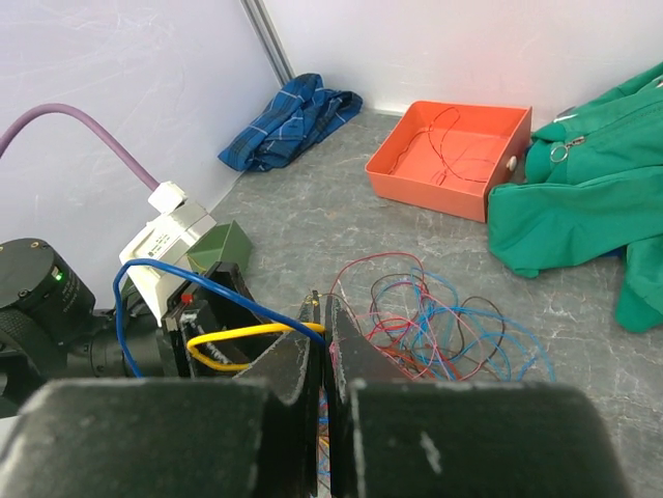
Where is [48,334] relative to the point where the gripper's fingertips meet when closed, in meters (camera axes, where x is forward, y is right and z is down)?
(0.106, -0.177, 0.033)

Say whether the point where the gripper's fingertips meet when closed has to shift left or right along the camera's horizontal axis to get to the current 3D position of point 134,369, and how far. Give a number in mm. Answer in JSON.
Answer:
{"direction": "left", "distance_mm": 127}

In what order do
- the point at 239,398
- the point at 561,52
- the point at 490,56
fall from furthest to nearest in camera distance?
the point at 490,56 > the point at 561,52 > the point at 239,398

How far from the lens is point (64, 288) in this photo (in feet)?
0.83

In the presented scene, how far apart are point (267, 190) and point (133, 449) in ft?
2.58

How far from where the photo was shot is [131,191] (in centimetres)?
76.1

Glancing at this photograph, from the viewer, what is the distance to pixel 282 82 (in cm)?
94.5

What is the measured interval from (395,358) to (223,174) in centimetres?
59.9

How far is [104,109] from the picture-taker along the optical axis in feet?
2.24

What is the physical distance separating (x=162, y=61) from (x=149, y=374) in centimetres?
65.2

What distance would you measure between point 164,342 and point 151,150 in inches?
24.08

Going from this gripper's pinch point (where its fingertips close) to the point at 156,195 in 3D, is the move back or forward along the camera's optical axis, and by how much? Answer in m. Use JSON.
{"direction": "forward", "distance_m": 0.109}

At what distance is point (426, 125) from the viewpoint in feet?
2.40

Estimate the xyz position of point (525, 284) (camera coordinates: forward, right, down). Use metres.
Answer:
(0.502, 0.244, 0.043)

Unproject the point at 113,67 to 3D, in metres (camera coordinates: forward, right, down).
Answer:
(0.676, -0.365, -0.306)

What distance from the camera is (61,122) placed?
2.109 ft

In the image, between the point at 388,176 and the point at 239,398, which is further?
the point at 388,176

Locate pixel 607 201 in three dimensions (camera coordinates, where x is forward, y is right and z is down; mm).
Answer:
(436, 303, -52)

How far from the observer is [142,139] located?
2.456 feet

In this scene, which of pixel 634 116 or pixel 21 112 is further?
pixel 21 112

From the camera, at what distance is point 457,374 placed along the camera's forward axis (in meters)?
0.46

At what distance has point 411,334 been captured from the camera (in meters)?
0.51

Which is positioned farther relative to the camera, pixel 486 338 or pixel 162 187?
pixel 486 338

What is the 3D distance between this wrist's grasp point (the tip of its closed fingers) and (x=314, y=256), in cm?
50.2

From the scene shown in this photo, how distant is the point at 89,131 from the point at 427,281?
0.60 metres

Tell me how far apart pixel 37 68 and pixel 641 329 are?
2.820 ft

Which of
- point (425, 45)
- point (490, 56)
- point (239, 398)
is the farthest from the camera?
point (425, 45)
